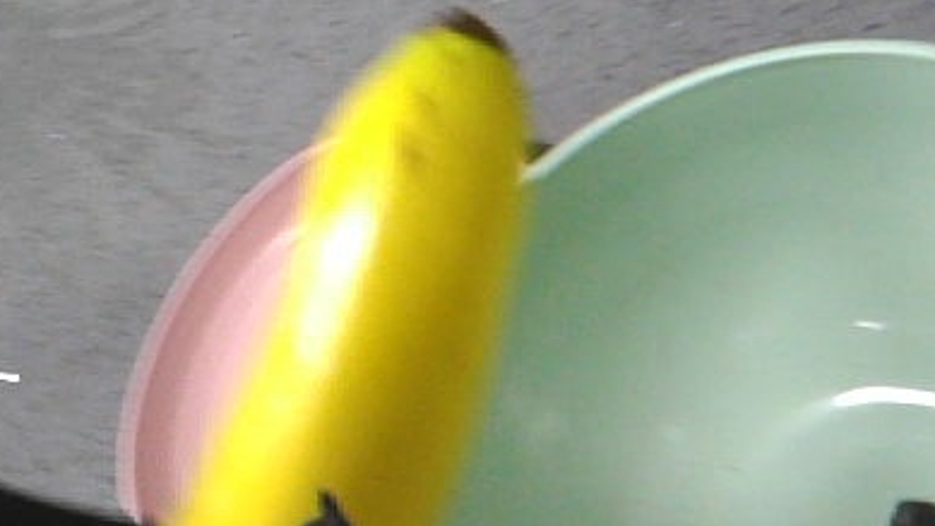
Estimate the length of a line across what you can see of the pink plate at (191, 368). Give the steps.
Real size ≈ 14.8 cm
Opposite edges: (123, 501), (291, 157)
Size in the image = √((291 − 123)² + (501 − 157)²) = 383 px
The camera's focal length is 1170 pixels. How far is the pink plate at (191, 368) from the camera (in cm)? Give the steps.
Depth = focal length × real size ÷ size in the image = 1170 × 14.8 ÷ 383 = 45.2 cm
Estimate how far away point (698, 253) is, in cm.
30.3
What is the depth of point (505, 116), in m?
0.198
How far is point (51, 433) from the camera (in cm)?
53.1
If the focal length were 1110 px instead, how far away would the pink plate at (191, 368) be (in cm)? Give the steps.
Depth = focal length × real size ÷ size in the image = 1110 × 14.8 ÷ 383 = 42.9 cm
